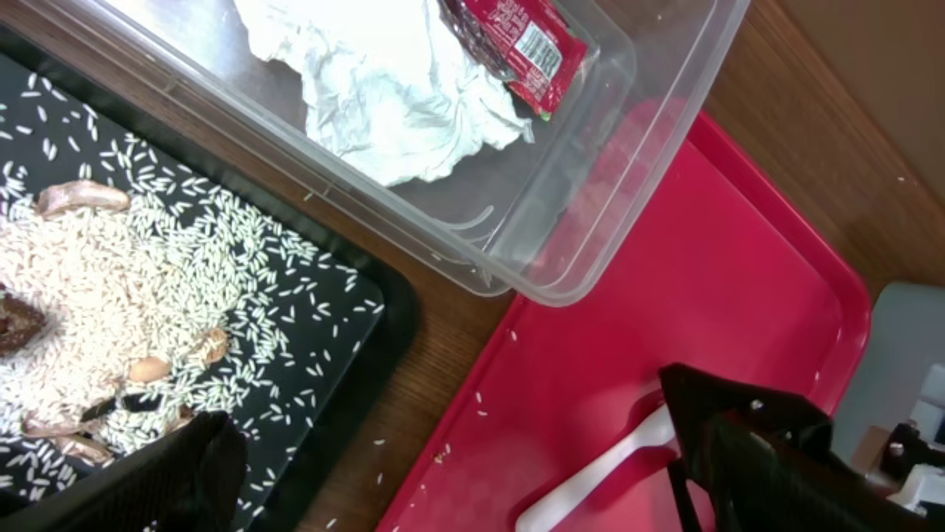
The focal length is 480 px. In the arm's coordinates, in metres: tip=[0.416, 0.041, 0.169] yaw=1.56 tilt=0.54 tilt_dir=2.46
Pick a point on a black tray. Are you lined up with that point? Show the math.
Black tray: at (375, 334)
Where the gripper would land: (357, 315)
Error right in the image ≈ 0.009 m
Error up in the image ≈ -0.012 m
Image right, in the arm's axes = (cos(yaw), sin(yaw)) = (cos(1.56), sin(1.56)) = (0.011, 1.000)
Image up, in the arm's axes = (-sin(yaw), cos(yaw)) = (-1.000, 0.011)
Move = error right × image right + error up × image up = 0.009 × (0.011, 1.000) + (-0.012) × (-1.000, 0.011) = (0.012, 0.009) m
New position = tip + move = (0.416, 0.041) + (0.012, 0.009) = (0.428, 0.050) m
Distance to move = √(0.012² + 0.009²) = 0.015 m
Lined up (within 0.02 m)? 0.015 < 0.02, so yes
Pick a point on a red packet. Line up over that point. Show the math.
Red packet: at (539, 46)
Where the gripper would land: (357, 315)
Error right in the image ≈ 0.096 m
Error up in the image ≈ 0.151 m
Image right, in the arm's axes = (cos(yaw), sin(yaw)) = (cos(1.56), sin(1.56)) = (0.011, 1.000)
Image up, in the arm's axes = (-sin(yaw), cos(yaw)) = (-1.000, 0.011)
Move = error right × image right + error up × image up = 0.096 × (0.011, 1.000) + 0.151 × (-1.000, 0.011) = (-0.150, 0.098) m
New position = tip + move = (0.416, 0.041) + (-0.150, 0.098) = (0.266, 0.139) m
Distance to move = √((-0.150)² + 0.098²) = 0.179 m
Lined up to begin with (within 0.02 m)? 0.179 ≥ 0.02, so no
